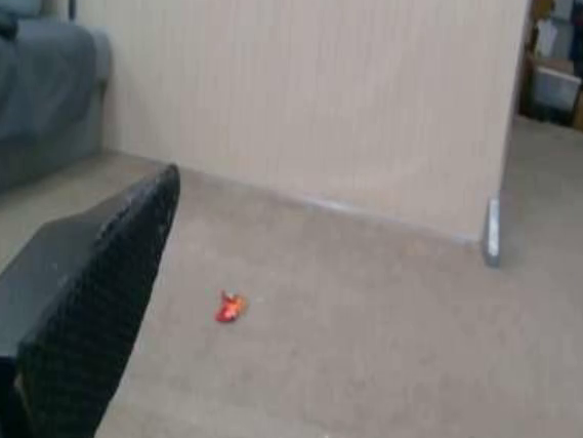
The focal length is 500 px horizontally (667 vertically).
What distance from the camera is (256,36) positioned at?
1505mm

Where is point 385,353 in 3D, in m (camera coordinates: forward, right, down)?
(0.955, 0.183, 0.192)

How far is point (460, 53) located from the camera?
137.7 centimetres

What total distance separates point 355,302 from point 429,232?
518 mm

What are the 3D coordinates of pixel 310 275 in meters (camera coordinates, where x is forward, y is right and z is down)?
(1.179, 0.050, 0.098)

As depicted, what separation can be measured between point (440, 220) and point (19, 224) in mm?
1113

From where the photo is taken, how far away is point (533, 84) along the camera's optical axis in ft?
12.32

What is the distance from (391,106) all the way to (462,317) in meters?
0.56

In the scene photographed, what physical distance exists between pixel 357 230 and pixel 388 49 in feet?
1.34

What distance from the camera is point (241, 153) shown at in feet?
5.29

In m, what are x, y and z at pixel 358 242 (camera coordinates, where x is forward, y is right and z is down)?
(1.382, 0.188, 0.049)

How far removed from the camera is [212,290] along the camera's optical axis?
1058 mm

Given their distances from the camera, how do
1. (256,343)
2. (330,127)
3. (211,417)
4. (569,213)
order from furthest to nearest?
1. (569,213)
2. (330,127)
3. (256,343)
4. (211,417)

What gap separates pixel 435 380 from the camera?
35.64 inches

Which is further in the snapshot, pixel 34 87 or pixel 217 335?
pixel 34 87

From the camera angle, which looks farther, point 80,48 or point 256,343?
point 80,48

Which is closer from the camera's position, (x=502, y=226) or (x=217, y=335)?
(x=217, y=335)

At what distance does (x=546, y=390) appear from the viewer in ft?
3.01

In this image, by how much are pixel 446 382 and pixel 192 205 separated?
31.19 inches

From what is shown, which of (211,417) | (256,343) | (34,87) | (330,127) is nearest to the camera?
(211,417)

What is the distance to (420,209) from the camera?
152.1 centimetres

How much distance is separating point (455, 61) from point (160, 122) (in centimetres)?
93.7

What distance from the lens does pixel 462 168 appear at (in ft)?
4.79
